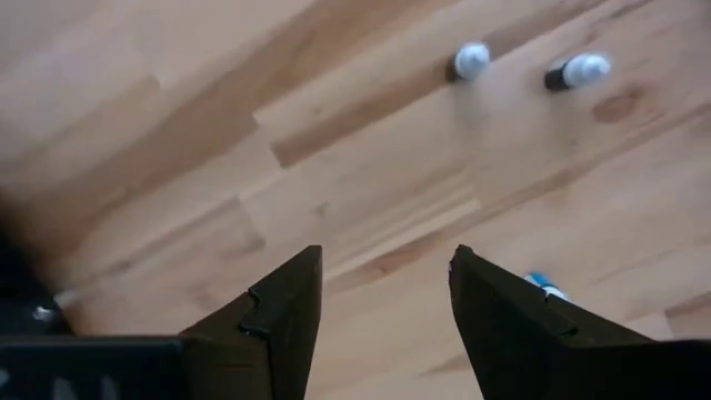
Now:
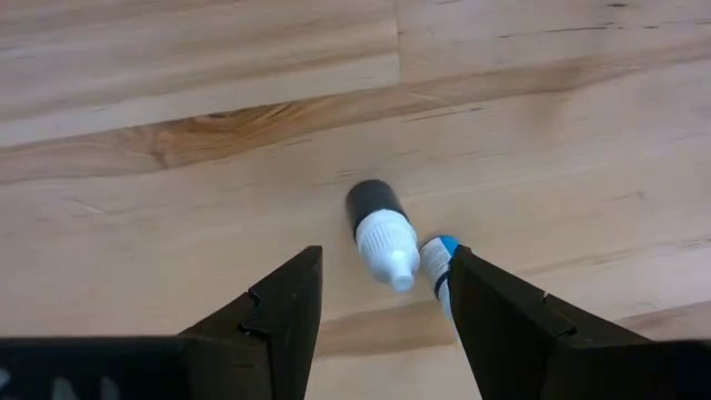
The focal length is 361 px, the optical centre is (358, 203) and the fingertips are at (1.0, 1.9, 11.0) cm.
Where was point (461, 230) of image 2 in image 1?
[541, 267]
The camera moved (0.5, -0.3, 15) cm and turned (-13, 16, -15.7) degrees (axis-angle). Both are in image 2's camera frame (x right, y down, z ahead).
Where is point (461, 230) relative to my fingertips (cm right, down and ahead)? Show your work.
Same point in image 1: (541, 267)
Lens distortion: small
Without the rotation = (541, 267) rotated by (13, -16, 15.7) degrees = (415, 212)
Disparity in x = 415 - 461 = -46 px
Pixels from centre = 415 - 358 = 57 px
Depth = (focal length · move right - pixels from centre · move ahead) / disparity = (361 · 0.5 - 57 · 15) / (-46) = (180.5 - 855) / (-46) = -674.5 / (-46) = 14.7 cm
Right of the camera = (x - centre x) · depth / focal length = (461 - 358) · 14.7 / 361 = 4.2 cm
Down from the camera = (y - centre y) · depth / focal length = (230 - 203) · 14.7 / 361 = 1.1 cm
Offset = (right, down, depth) - fingertips = (4.2, 1.1, 14.7) - (1.0, 1.9, 11.0) = (3.2, -0.8, 3.7) cm
Would the fingertips close on that exact spot? no
